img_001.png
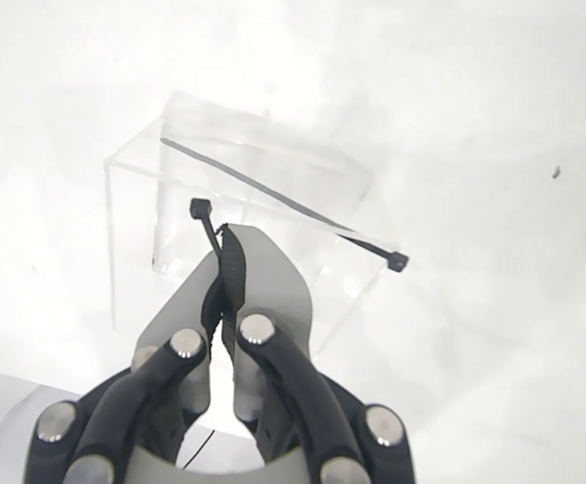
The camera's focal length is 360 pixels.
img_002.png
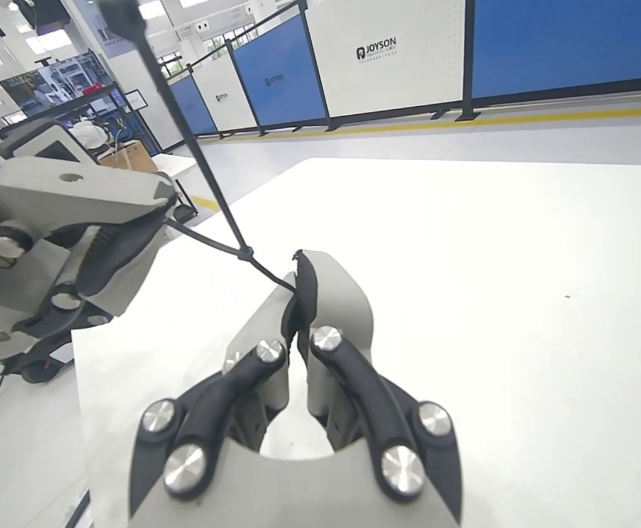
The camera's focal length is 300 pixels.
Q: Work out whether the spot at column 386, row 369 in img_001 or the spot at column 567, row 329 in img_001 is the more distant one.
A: The spot at column 386, row 369 in img_001
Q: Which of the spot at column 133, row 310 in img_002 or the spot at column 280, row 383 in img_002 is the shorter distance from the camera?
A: The spot at column 280, row 383 in img_002
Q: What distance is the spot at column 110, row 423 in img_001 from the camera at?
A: 5.7 centimeters
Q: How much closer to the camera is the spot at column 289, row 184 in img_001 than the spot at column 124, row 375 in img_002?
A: 14.9 centimeters
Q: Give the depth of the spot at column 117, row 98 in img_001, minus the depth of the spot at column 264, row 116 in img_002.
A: -333.4 centimeters
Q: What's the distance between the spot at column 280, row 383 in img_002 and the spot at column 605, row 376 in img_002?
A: 21.8 centimeters
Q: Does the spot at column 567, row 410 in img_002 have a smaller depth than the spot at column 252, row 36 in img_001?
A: No
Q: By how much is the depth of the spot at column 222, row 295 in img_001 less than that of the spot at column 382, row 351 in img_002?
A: 13.1 centimeters
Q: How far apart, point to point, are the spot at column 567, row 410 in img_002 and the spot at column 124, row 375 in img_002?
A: 38.4 centimeters
